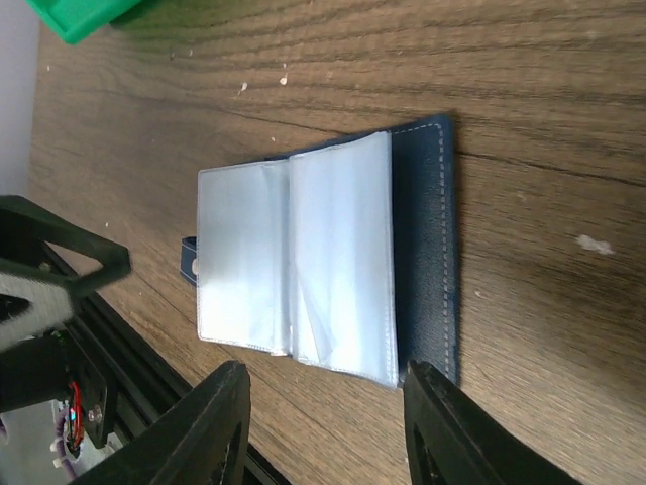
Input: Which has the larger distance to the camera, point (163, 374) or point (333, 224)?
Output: My answer is point (163, 374).
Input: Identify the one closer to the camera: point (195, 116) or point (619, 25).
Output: Point (619, 25) is nearer the lens.
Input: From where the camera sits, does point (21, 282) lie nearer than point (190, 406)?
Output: nope
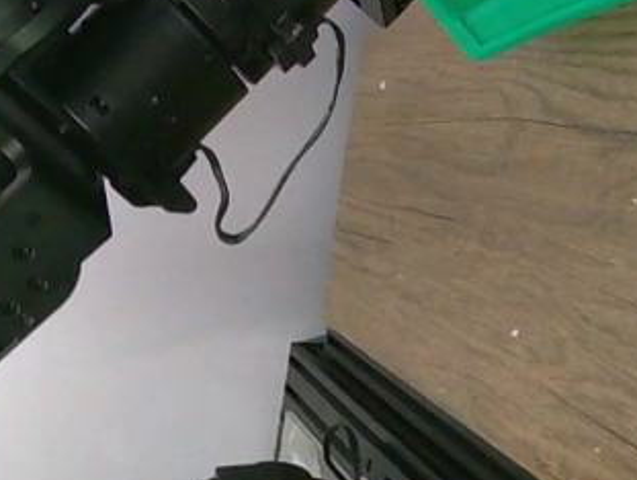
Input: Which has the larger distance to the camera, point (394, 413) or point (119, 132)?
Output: My answer is point (394, 413).
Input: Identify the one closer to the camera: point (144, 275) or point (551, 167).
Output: Point (551, 167) is nearer the lens.
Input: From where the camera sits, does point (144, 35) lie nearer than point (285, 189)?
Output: yep
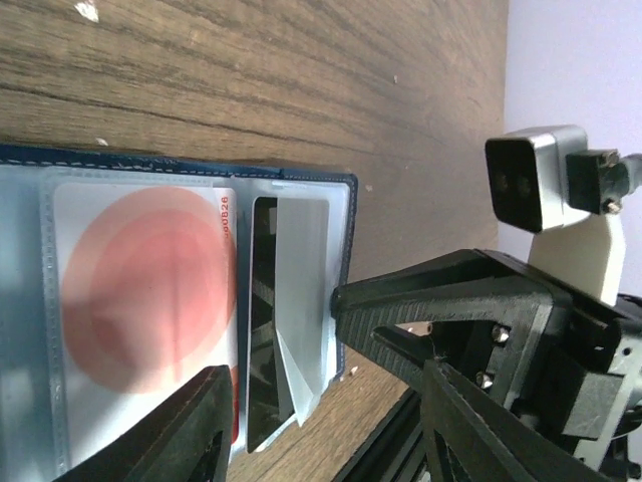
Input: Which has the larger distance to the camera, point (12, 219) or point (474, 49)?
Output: My answer is point (474, 49).
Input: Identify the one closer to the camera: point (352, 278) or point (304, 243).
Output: Point (304, 243) is nearer the lens.
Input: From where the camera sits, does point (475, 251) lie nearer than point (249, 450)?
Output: nope
